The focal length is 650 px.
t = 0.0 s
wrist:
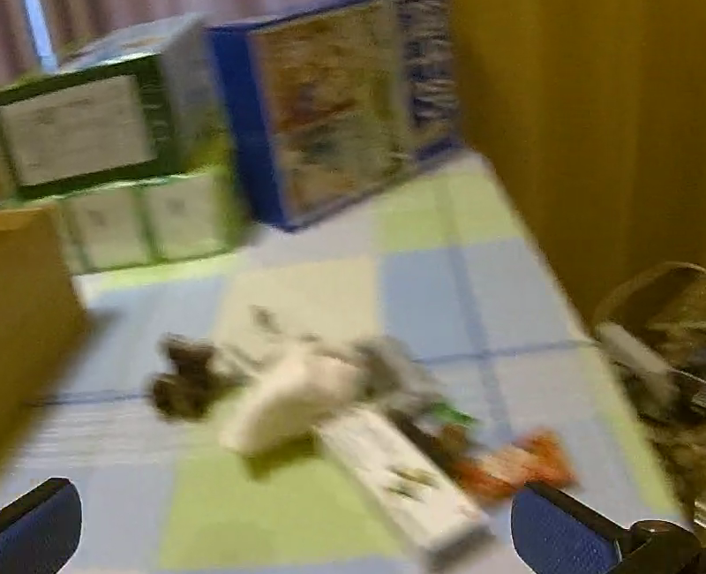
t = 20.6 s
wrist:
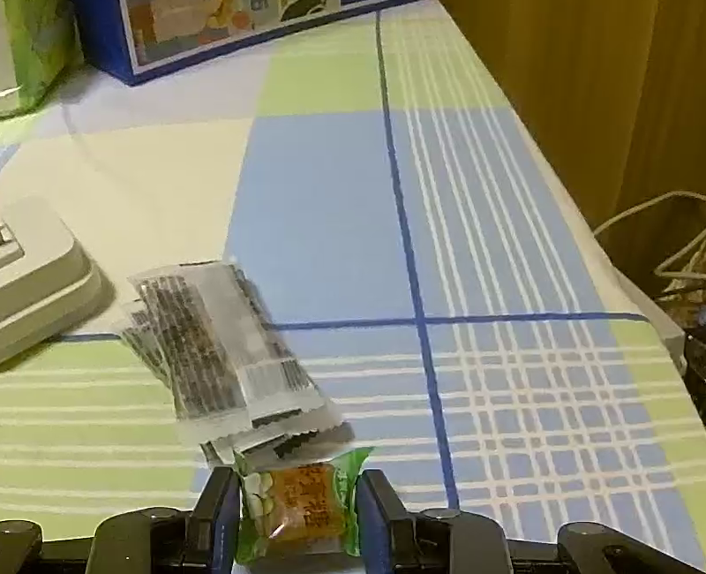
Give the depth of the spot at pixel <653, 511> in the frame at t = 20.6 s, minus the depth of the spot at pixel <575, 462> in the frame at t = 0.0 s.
-21.9 cm
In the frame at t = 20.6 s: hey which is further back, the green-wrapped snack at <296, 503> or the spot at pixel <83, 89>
the spot at pixel <83, 89>
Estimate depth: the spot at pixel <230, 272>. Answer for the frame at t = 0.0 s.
approximately 65.6 cm
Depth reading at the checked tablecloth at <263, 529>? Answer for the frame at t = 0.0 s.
approximately 37.8 cm
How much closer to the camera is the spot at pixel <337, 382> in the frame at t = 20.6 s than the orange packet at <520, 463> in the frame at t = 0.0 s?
16.2 cm
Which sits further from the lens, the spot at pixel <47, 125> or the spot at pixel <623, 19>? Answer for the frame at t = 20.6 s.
the spot at pixel <623, 19>
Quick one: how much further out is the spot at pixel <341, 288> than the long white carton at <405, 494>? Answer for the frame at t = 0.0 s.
approximately 24.6 cm
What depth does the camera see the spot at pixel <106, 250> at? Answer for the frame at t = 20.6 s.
approximately 27.5 cm
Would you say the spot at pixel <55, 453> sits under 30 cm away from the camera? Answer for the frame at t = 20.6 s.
yes
